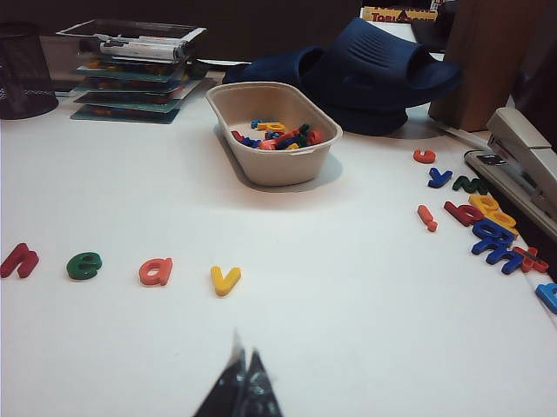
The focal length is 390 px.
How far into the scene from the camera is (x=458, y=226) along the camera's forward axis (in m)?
0.352

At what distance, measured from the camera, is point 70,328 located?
9.84 inches

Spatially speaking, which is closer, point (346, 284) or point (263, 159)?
point (346, 284)

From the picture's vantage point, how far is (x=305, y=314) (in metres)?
0.266

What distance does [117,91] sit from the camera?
518 mm

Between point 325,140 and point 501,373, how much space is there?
25.6 cm

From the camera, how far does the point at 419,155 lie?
17.59 inches

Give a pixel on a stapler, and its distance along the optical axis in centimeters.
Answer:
[522,156], 37.4 centimeters

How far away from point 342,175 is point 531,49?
295 millimetres

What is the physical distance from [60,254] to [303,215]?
19.8cm

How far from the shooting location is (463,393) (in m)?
0.223

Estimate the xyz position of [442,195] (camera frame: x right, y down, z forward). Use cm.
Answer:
(15.7, -1.1, 39.1)

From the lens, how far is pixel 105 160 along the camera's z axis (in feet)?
1.397

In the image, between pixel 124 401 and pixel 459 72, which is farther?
pixel 459 72

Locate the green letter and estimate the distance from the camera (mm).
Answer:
(83,265), 290 mm

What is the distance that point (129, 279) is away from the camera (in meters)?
0.286

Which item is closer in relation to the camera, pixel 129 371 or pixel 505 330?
pixel 129 371

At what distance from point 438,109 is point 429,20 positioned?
667mm

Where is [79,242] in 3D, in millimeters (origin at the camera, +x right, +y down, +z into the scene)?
(-162, 28, 317)
